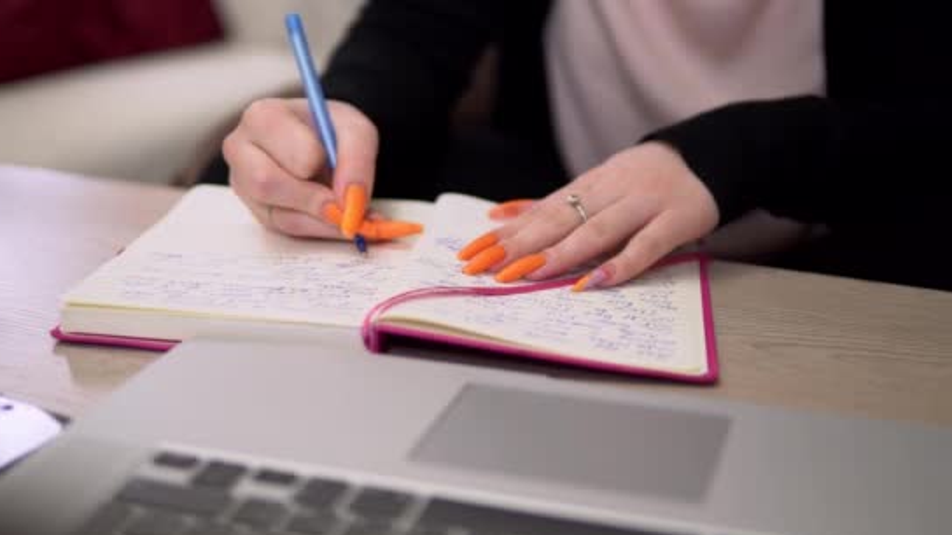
(1) Please estimate the real-world length of the pink notebook cover seen at x=392, y=329, taking its longest visible dimension.
Solution: about 27.2 cm
(2) Teleop here, how wide is the blue pen seen at x=315, y=97 so I can set the jaws?
Solution: about 0.8 cm
(3) please estimate depth for the laptop key seen at x=560, y=530
Solution: about 53.5 cm
(4) Estimate the physical length of the open notebook seen at x=384, y=291 from the picture.
Solution: about 28.0 cm
(5) Need the laptop trackpad seen at x=576, y=441's length.
Solution: about 10.4 cm
